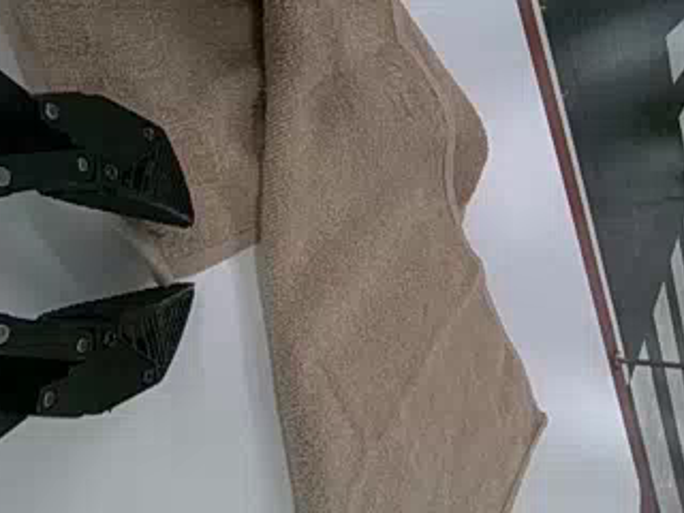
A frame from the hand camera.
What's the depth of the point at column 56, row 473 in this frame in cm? 17.4 centimetres.
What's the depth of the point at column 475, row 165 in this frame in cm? 34.9 centimetres.
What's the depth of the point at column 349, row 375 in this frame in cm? 26.5 centimetres.
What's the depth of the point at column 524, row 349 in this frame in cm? 44.1 centimetres.
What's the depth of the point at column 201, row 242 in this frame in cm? 21.8 centimetres.
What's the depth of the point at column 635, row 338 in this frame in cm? 352.1 centimetres.
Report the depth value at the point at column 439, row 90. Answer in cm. 30.5 centimetres.
